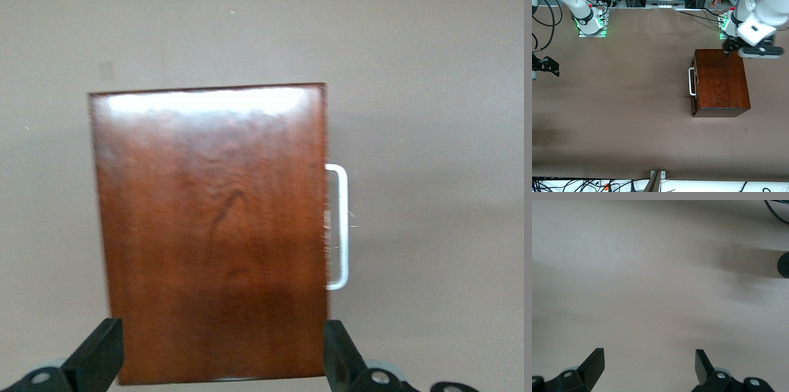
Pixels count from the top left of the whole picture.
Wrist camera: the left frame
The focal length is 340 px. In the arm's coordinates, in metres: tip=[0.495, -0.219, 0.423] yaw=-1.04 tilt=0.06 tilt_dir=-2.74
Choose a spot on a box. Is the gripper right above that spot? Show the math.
Box: at (211, 231)
Where the gripper would land: (237, 224)
Gap right in the picture ≈ -0.029 m
Gap up in the picture ≈ -0.006 m
Picture right, in the arm's axes = (cos(yaw), sin(yaw)) = (cos(-1.04), sin(-1.04)) = (0.506, -0.862)
Picture up, in the arm's axes = (-sin(yaw), cos(yaw)) = (0.862, 0.506)
Move = gap right · picture right + gap up · picture up = -0.029 · (0.506, -0.862) + (-0.006) · (0.862, 0.506) = (-0.020, 0.022) m
New position = tip + move = (0.495, -0.219) + (-0.020, 0.022) = (0.475, -0.197) m
Distance to move = √((-0.020)² + 0.022²) = 0.030 m
Lined up (within 0.02 m)? 0.030 ≥ 0.02, so no
